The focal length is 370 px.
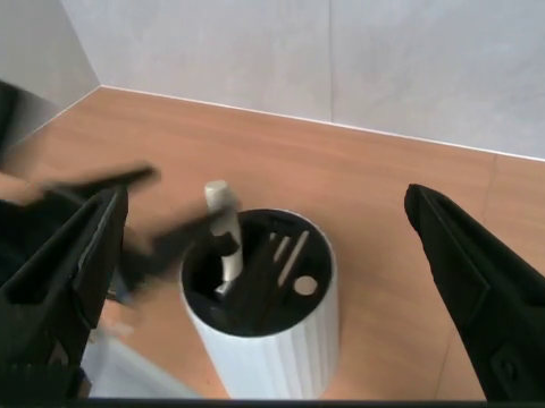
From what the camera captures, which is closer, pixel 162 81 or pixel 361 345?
pixel 361 345

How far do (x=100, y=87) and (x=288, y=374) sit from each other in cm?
111.1

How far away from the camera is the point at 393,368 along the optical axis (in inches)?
18.26

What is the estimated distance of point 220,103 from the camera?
0.950m

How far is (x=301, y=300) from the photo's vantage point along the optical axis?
12.83 inches

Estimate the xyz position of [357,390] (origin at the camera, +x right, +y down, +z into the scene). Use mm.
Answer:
(99, 223, 449)

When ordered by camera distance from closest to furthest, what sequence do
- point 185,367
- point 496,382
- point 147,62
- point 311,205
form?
point 496,382, point 185,367, point 311,205, point 147,62

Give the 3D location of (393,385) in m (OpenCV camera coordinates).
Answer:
(0.142, 0.216, 0.449)

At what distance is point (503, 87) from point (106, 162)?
833mm

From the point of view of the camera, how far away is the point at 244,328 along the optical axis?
1.024 ft

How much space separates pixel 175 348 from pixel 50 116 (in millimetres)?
861

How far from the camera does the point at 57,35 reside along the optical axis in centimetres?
97.9

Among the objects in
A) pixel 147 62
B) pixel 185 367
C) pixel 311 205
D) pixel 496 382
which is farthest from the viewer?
pixel 147 62

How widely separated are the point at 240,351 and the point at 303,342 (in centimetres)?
5.6

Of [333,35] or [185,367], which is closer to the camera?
[185,367]

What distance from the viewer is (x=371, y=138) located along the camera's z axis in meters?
0.780

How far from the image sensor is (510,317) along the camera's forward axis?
8.1 centimetres

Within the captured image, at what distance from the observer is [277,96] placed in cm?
84.7

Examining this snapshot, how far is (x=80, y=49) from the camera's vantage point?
3.429ft

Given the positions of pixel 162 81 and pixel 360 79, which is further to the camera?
pixel 162 81

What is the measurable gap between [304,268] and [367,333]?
0.209 meters

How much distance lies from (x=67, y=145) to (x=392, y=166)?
0.839 metres

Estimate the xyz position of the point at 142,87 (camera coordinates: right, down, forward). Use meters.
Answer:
(-0.384, -0.342, 1.055)
